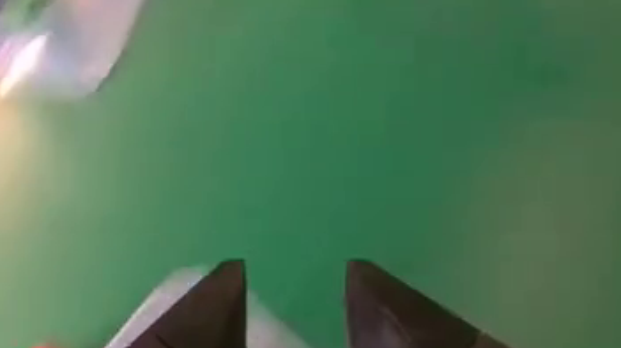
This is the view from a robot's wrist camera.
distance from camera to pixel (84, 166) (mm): 389
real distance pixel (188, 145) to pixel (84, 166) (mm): 80
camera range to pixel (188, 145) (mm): 376
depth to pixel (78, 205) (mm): 376
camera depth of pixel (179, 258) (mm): 341
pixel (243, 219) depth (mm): 342
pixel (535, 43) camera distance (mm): 348
